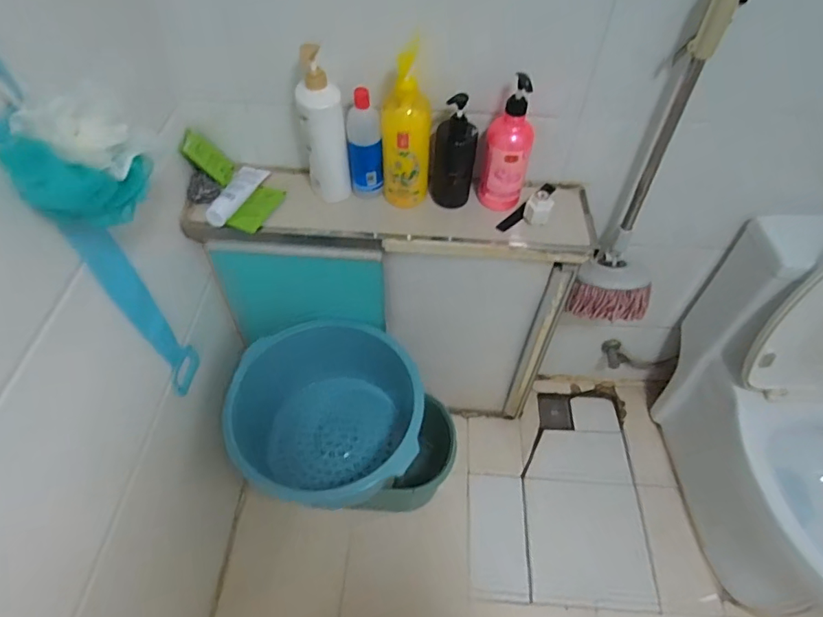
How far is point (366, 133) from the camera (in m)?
0.863
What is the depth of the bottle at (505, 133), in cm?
85.8
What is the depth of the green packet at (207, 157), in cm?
94.3
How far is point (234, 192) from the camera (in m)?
0.927
